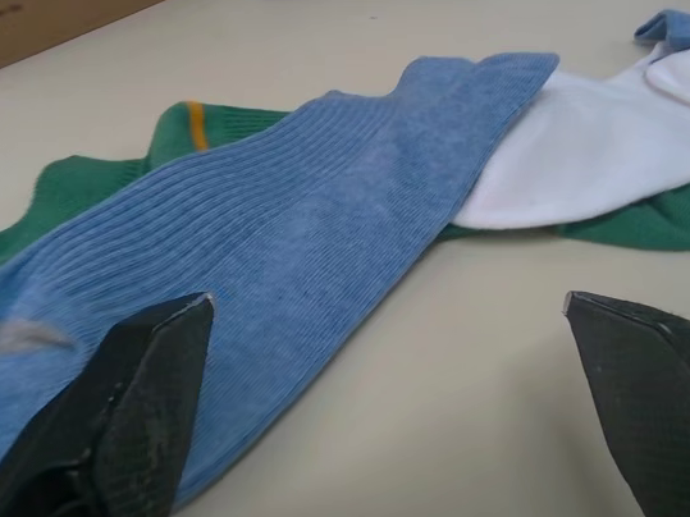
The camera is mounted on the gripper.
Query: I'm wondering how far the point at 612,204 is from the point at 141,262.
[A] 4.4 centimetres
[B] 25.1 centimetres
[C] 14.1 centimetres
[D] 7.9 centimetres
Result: C
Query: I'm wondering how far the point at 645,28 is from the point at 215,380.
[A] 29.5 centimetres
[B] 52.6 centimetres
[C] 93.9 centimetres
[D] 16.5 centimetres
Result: A
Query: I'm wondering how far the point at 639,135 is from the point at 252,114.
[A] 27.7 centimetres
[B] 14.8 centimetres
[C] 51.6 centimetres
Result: B
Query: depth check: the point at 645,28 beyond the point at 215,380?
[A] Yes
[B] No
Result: A
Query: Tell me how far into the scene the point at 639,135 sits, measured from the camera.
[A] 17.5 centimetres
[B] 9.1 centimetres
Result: A
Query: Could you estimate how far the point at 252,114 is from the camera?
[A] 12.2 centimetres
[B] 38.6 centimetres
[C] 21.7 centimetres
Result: C
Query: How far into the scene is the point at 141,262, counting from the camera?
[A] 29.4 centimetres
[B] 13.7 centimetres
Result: B
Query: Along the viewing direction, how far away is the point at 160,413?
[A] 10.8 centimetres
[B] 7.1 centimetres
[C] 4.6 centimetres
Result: B
